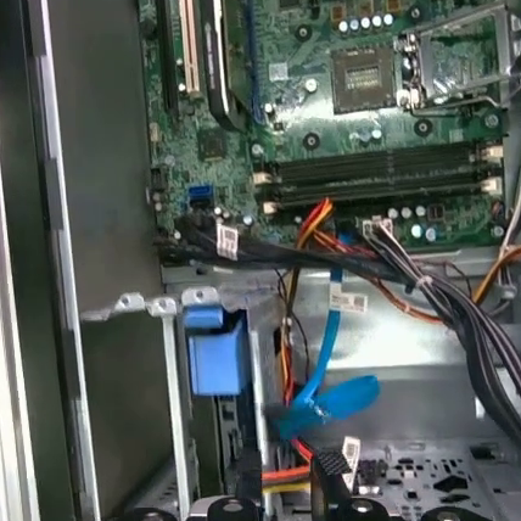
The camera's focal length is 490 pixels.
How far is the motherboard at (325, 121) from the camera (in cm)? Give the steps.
Real span ≈ 24.6 cm
Edges: (149, 121), (504, 121)
Span in the image = 504 − 149 = 355 px
Distance from the camera = focal length × real span ÷ span in the image = 490 × 24.6 ÷ 355 = 34.0 cm
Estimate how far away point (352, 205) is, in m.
0.325
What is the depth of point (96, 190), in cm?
27.3
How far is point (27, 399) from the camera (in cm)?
21.7
